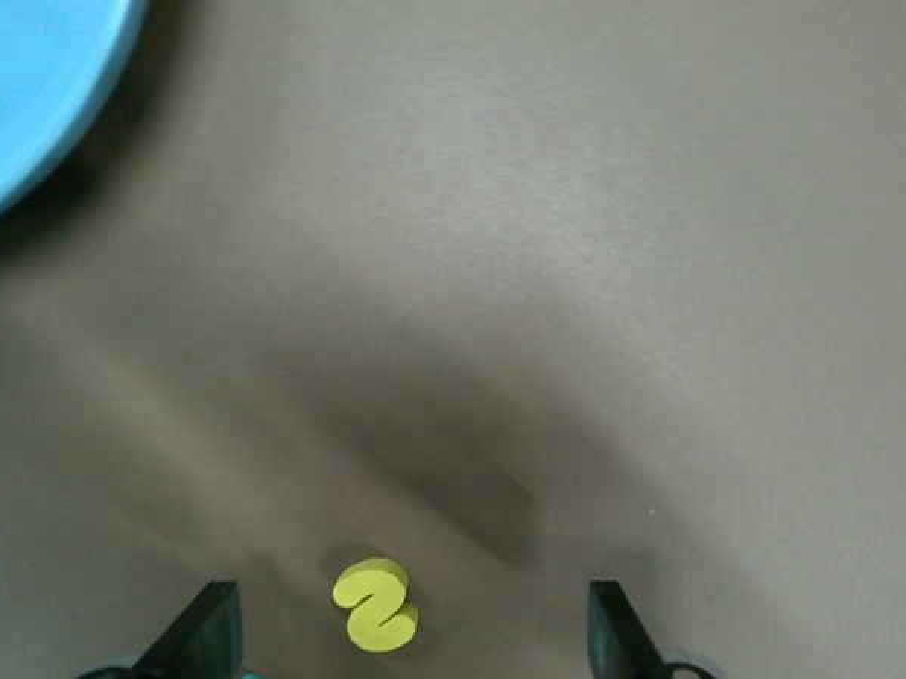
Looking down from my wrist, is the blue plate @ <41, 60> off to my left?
yes
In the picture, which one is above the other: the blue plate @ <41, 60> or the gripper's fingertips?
the blue plate @ <41, 60>
